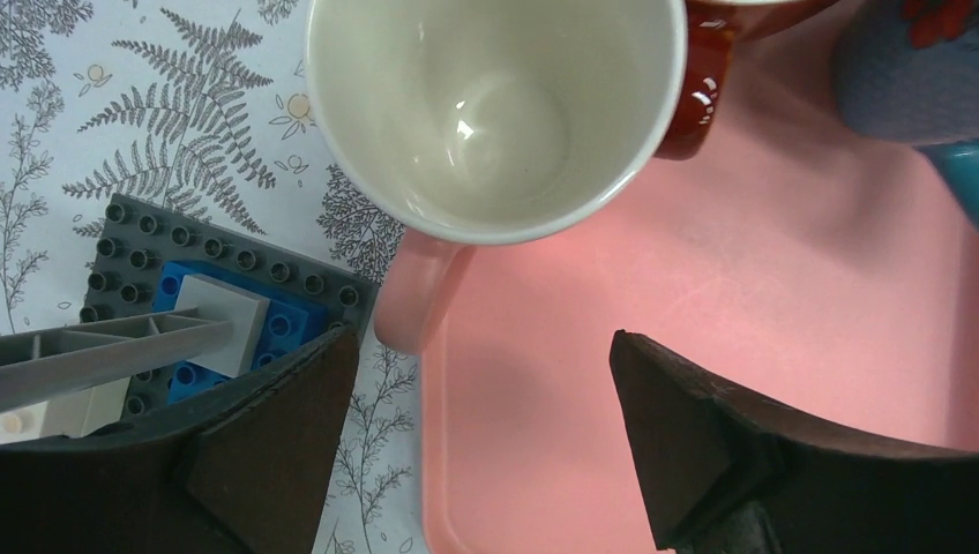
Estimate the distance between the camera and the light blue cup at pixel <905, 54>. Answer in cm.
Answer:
13.8 cm.
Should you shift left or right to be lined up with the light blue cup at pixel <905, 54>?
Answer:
Confirmed: right.
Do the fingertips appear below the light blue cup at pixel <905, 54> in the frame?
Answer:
Yes.
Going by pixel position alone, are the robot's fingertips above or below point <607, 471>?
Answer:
The robot's fingertips appear above point <607, 471> in the photo.
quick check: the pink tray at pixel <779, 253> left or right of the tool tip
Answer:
Right!
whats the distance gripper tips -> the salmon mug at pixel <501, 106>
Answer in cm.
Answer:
Distance is 10.5 cm.
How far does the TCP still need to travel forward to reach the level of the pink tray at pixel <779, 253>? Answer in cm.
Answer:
Estimated 5.5 cm.
